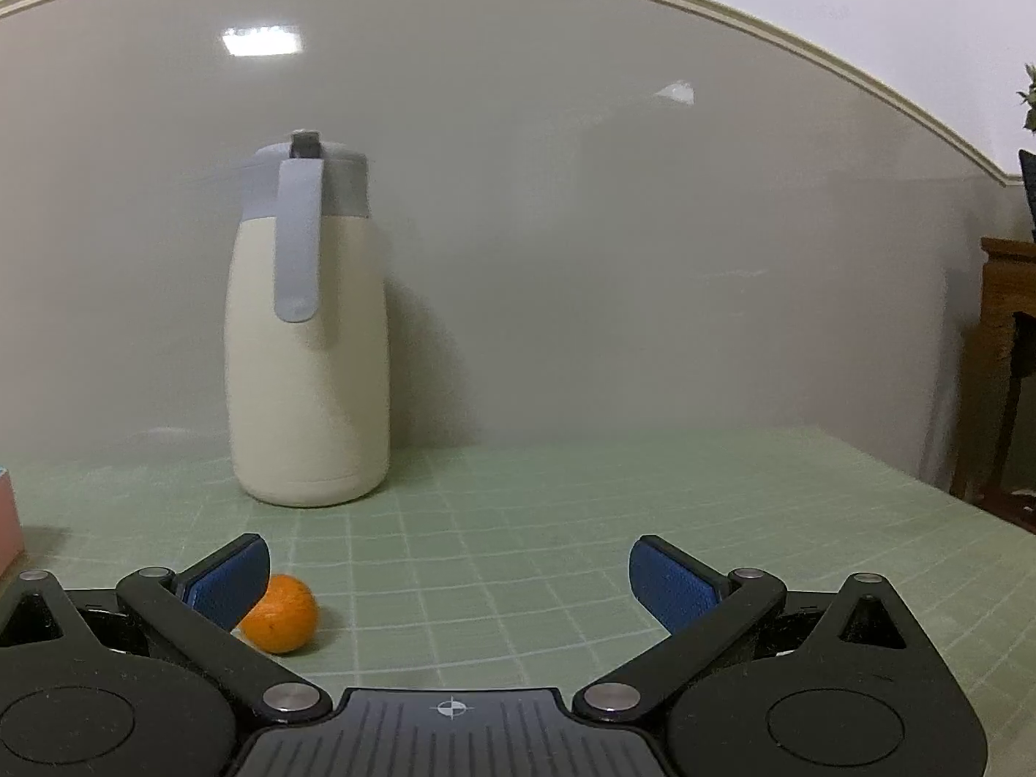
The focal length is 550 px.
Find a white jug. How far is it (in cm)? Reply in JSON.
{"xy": [304, 306], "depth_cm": 31.1}
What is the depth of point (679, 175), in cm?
53.4
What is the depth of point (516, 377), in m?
0.551
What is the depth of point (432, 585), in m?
0.299
